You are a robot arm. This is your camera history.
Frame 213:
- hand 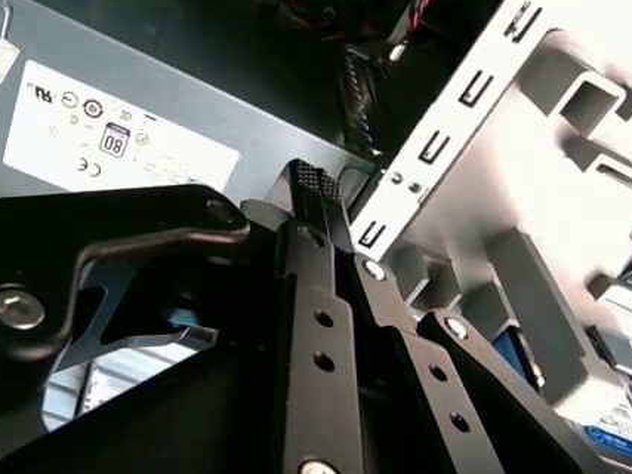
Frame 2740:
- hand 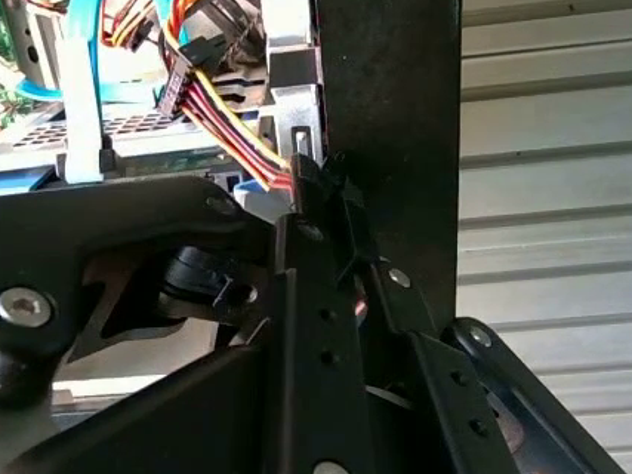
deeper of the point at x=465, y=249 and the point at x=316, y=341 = the point at x=465, y=249
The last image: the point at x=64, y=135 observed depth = 21cm
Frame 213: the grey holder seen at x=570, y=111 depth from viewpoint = 35cm
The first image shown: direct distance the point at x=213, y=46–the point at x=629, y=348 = 39cm
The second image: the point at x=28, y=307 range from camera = 7cm
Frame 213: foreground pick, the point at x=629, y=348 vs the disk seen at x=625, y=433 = the disk seen at x=625, y=433
